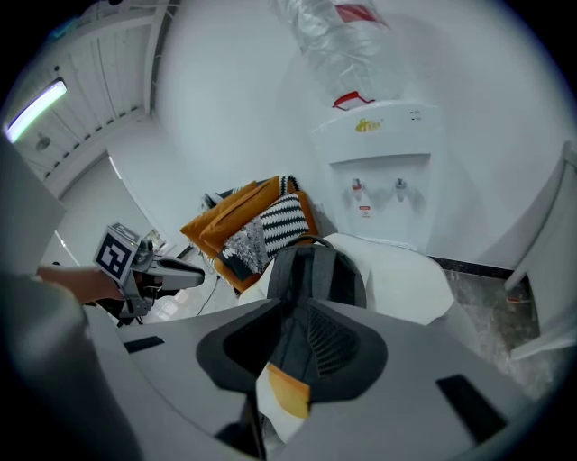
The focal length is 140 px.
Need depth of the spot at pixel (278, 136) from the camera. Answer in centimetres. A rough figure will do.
It's 68 centimetres away.
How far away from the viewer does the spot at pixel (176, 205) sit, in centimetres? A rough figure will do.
Looks like 191 centimetres.
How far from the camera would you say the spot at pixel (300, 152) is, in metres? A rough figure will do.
Depth: 0.68 metres.
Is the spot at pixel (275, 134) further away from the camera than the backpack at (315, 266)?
yes
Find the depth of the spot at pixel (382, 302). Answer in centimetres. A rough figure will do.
Its depth is about 29 centimetres.
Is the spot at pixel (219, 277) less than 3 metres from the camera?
yes
